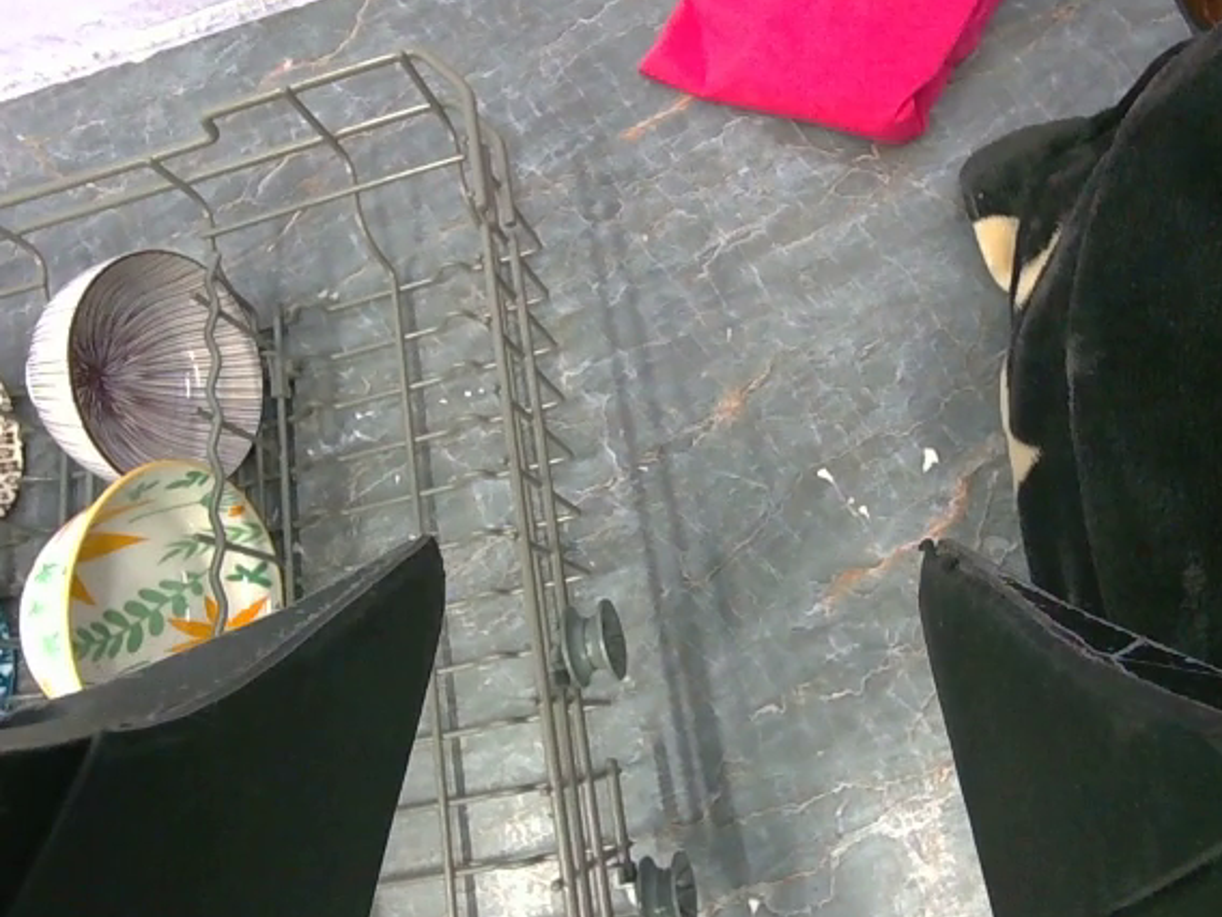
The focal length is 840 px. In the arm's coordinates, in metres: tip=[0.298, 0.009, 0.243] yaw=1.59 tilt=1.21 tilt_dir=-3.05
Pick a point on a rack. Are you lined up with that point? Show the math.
Rack: pixel (340, 201)
Spot straight below the gripper: (778, 673)
Error right in the image ≈ -0.237 m
Error up in the image ≈ 0.265 m
Image right, in the arm's axes = (cos(yaw), sin(yaw)) = (cos(1.59), sin(1.59)) = (-0.019, 1.000)
Image up, in the arm's axes = (-sin(yaw), cos(yaw)) = (-1.000, -0.019)
Move = error right * image right + error up * image up = -0.237 * (-0.019, 1.000) + 0.265 * (-1.000, -0.019) = (-0.260, -0.242) m
Goal = tip + move = (0.298, 0.009) + (-0.260, -0.242) = (0.038, -0.233) m
Length of the move = sqrt((-0.260)^2 + (-0.242)^2) = 0.355 m
Lined up (within 0.02 m)? 0.355 >= 0.02, so no
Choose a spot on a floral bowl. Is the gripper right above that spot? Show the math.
Floral bowl: pixel (117, 590)
Spot straight below the gripper: (778, 673)
Error right in the image ≈ -0.276 m
Error up in the image ≈ 0.033 m
Image right, in the arm's axes = (cos(yaw), sin(yaw)) = (cos(1.59), sin(1.59)) = (-0.019, 1.000)
Image up, in the arm's axes = (-sin(yaw), cos(yaw)) = (-1.000, -0.019)
Move = error right * image right + error up * image up = -0.276 * (-0.019, 1.000) + 0.033 * (-1.000, -0.019) = (-0.028, -0.277) m
Goal = tip + move = (0.298, 0.009) + (-0.028, -0.277) = (0.270, -0.268) m
Length of the move = sqrt((-0.028)^2 + (-0.277)^2) = 0.278 m
Lined up (within 0.02 m)? 0.278 >= 0.02, so no
